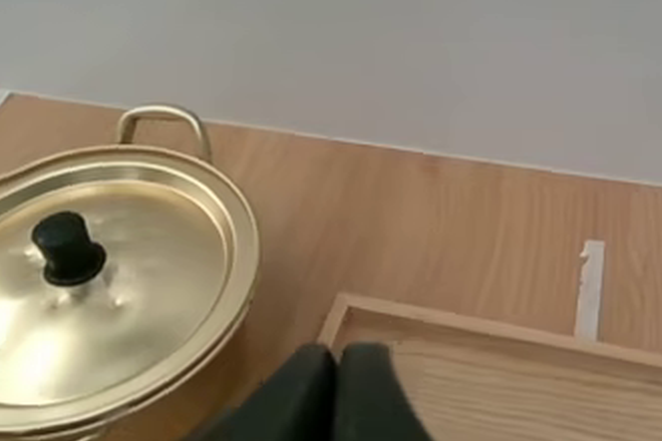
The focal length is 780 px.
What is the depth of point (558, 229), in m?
0.476
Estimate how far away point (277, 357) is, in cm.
40.9
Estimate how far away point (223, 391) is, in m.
0.379
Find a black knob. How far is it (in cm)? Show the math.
Position in the image: (73, 255)
Endpoints: (43, 219), (85, 280)
Size in the image = √((85 - 43)² + (280 - 219)²) = 74 px
True size ≈ 3.3 cm
Depth = focal length × true size / size in the image = 780 × 3.3 / 74 = 34.8 cm
